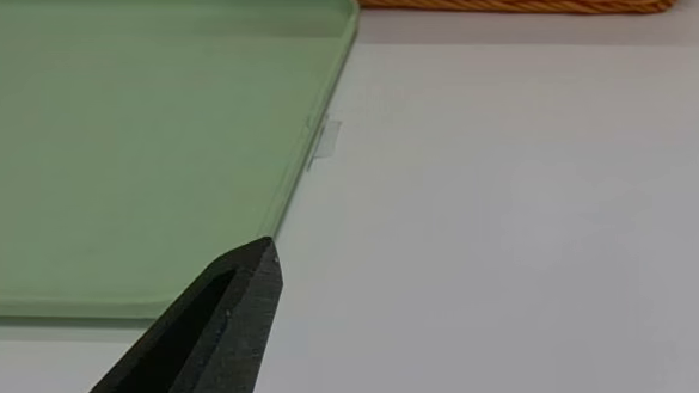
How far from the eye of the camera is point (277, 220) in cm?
31.6

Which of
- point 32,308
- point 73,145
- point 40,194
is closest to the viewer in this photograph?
point 32,308

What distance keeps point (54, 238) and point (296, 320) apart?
11.0cm

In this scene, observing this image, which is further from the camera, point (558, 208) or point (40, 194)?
point (40, 194)

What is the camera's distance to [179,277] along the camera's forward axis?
297 mm

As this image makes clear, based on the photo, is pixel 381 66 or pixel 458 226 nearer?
pixel 458 226

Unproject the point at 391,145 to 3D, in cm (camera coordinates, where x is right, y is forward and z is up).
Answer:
(2.0, 36.1, 2.3)

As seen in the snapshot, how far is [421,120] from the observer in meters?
0.376

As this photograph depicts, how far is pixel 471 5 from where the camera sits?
18.47 inches

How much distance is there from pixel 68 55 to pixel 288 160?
172mm

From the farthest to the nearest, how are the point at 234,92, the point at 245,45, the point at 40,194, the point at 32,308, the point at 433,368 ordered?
the point at 245,45 > the point at 234,92 > the point at 40,194 > the point at 32,308 > the point at 433,368

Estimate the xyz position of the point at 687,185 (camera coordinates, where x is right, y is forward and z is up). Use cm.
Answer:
(14.1, 30.9, 0.6)

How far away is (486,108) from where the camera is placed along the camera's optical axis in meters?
0.378

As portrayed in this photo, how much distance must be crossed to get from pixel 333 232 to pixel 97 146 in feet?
0.425

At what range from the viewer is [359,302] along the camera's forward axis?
0.910 feet

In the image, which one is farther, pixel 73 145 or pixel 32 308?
pixel 73 145

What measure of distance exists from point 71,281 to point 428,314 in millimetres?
131

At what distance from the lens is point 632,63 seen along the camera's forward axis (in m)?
0.401

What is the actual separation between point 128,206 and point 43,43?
17.7cm

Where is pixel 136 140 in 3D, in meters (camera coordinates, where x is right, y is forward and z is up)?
(-0.093, 0.381, 0.024)

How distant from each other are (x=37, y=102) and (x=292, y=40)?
0.129 meters

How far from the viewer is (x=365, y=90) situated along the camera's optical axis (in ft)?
1.331

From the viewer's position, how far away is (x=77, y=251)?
31.7cm
